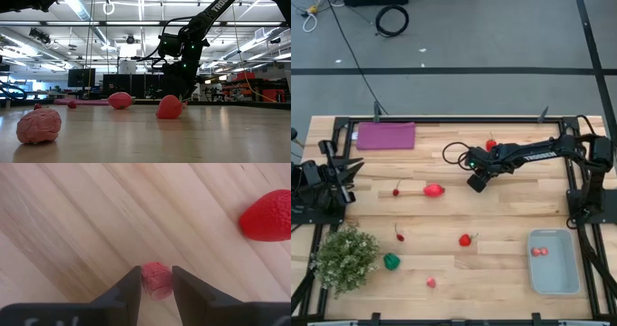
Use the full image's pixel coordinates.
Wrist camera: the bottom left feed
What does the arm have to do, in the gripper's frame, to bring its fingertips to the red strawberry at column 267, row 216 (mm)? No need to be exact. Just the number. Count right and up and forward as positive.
[84, 37, 18]
